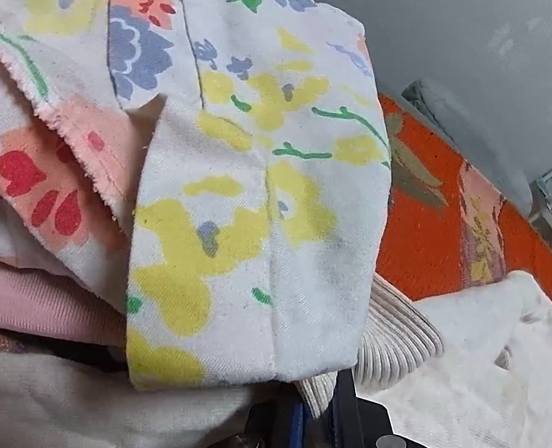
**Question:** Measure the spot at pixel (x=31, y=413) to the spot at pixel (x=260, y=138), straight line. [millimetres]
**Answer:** roughly 105 mm

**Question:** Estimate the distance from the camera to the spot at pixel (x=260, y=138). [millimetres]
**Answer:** roughly 112 mm

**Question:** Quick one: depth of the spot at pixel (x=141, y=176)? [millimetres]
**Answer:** roughly 75 mm

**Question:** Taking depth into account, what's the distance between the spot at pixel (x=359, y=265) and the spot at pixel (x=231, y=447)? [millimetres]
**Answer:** roughly 53 mm

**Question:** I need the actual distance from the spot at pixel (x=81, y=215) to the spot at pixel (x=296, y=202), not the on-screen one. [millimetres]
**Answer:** roughly 53 mm

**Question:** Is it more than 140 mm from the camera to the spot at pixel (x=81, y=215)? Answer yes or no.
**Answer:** no

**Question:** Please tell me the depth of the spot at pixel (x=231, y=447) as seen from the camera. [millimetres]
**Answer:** roughly 72 mm

